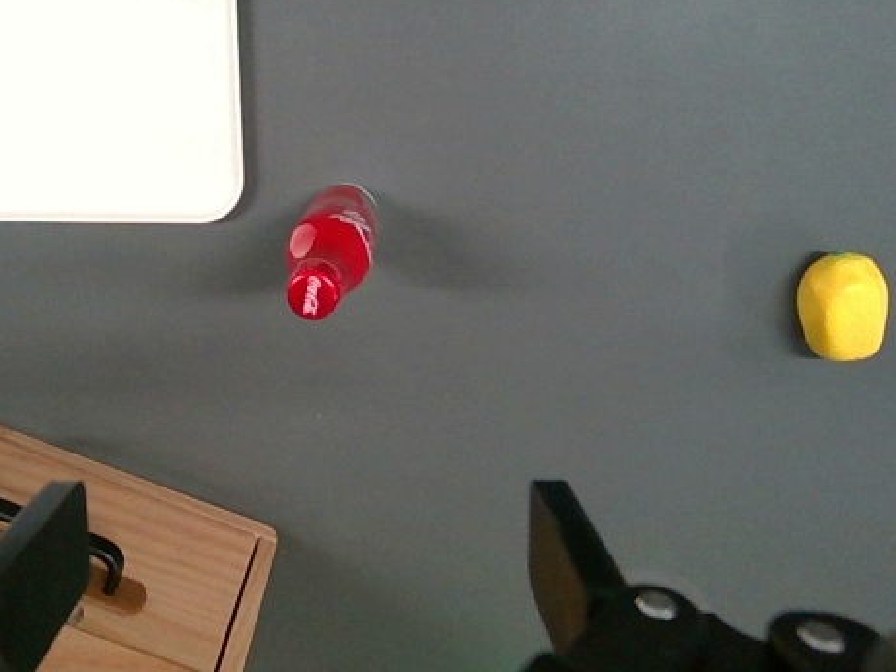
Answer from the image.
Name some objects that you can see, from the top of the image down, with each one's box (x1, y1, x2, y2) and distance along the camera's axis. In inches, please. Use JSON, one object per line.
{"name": "red bottle", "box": [286, 185, 377, 320], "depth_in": 16.5}
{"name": "yellow lemon", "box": [797, 252, 890, 361], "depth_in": 20.2}

